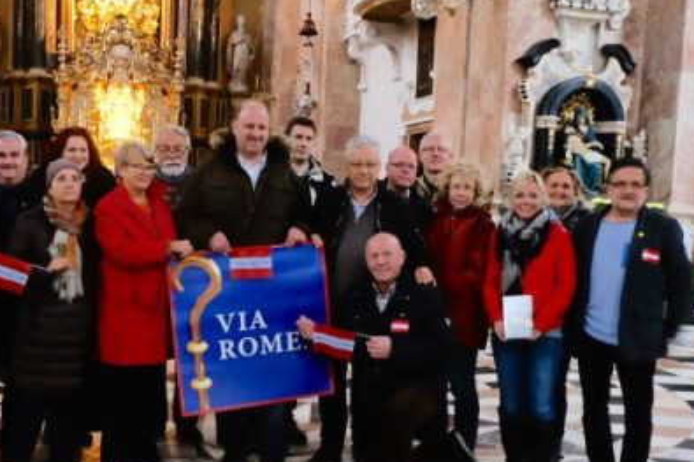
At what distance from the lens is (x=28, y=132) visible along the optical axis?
24.9m

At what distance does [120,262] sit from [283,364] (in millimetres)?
1003

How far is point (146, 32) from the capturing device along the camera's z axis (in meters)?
26.2

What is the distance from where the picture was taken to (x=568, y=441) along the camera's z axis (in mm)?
5967

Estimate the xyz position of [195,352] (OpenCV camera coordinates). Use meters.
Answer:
(-0.76, 0.61, 4.41)

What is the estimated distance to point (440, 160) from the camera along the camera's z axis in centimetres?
535

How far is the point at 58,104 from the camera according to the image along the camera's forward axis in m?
24.8

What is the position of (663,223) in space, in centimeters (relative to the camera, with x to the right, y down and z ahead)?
(154, -3, 448)

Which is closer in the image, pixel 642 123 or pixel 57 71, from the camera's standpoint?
pixel 642 123

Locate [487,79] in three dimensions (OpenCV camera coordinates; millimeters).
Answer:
(1852, -2002, 12079)

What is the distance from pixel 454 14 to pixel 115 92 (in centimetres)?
1506

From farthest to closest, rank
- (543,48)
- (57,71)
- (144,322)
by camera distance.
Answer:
(57,71)
(543,48)
(144,322)

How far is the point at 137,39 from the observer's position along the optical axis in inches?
1013

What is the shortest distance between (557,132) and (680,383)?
14.2ft

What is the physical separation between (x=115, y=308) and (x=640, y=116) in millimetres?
10060

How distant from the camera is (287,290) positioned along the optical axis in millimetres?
4598

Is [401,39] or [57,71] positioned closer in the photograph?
[401,39]

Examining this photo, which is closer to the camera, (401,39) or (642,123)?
(642,123)

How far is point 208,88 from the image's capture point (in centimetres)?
2630

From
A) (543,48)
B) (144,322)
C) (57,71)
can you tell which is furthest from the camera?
(57,71)

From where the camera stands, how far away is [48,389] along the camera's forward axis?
423 centimetres

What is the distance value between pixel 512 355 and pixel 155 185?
2.08 meters

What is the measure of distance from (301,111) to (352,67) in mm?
1463
